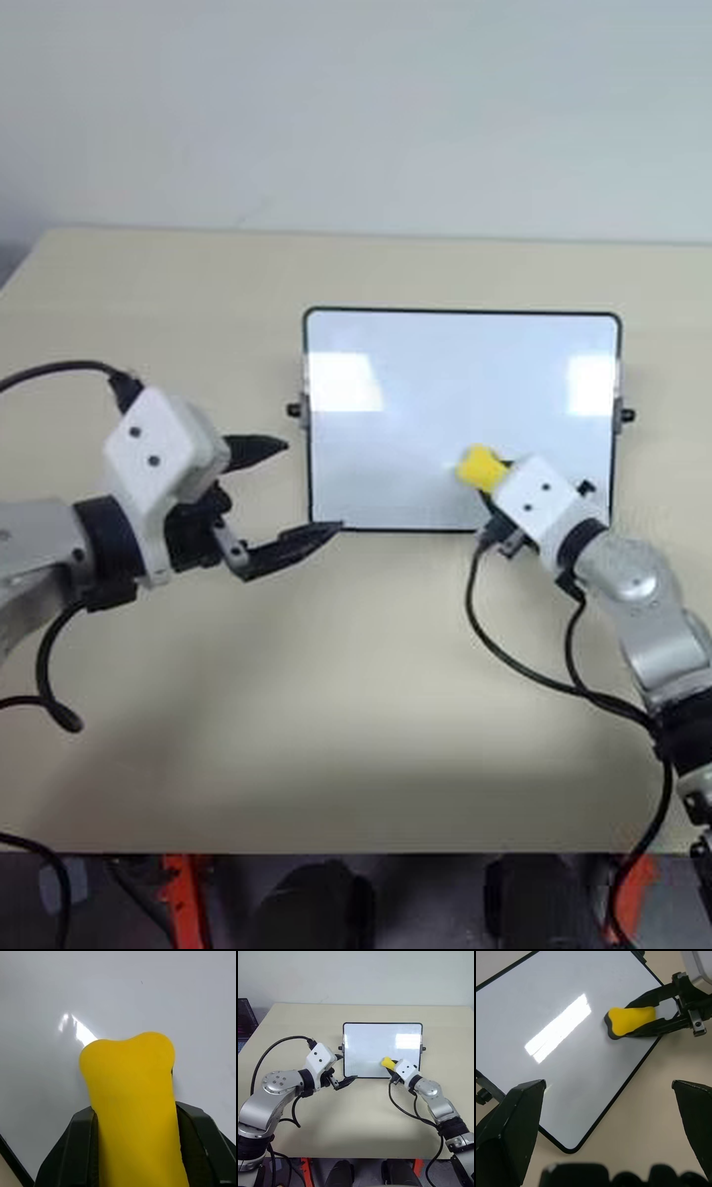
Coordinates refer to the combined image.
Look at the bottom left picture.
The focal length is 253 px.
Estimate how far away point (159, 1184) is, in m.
0.078
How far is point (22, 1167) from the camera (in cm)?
10.0
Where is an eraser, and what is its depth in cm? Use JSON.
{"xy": [135, 1127], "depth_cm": 8.3}
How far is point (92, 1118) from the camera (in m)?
0.083
